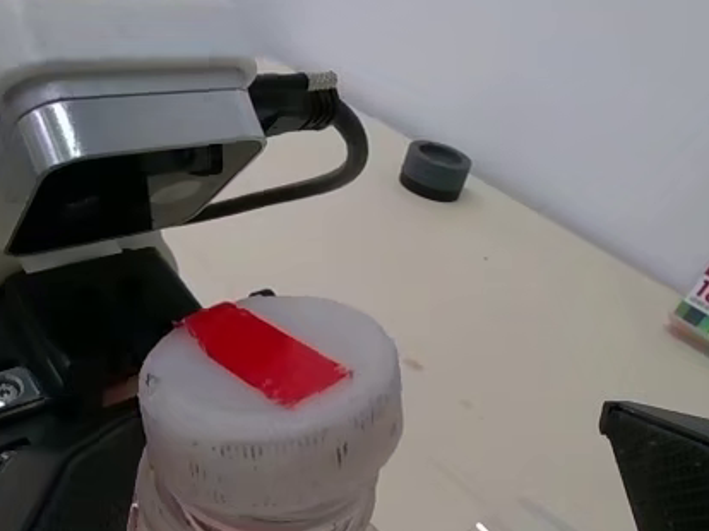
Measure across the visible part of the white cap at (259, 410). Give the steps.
Real size: about 3.9 cm
Endpoints: (142, 410), (401, 410)
Apparent size = 401 - 142 = 259 px
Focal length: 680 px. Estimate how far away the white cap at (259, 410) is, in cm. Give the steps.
Distance from the camera = focal length * real size / apparent size = 680 * 3.9 / 259 = 10.2 cm
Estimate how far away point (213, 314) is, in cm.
11.6
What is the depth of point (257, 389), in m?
0.098
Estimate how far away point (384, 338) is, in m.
0.111
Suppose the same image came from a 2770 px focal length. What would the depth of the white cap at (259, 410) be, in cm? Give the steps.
Distance from the camera = focal length * real size / apparent size = 2770 * 3.9 / 259 = 41.7 cm
